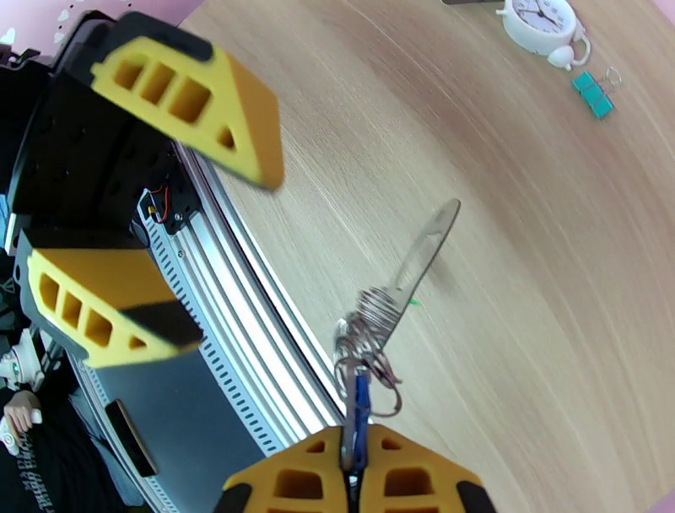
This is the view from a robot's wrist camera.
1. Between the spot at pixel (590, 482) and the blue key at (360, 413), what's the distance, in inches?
Around 17.9 inches.
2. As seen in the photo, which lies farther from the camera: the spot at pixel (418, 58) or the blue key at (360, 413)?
The spot at pixel (418, 58).
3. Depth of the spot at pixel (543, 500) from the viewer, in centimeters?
Around 31.9 centimeters.
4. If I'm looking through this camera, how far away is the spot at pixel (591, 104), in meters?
Around 0.280 meters.
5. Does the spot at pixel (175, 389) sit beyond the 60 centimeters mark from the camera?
No.
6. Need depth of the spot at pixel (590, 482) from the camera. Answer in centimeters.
Around 30.0 centimeters.
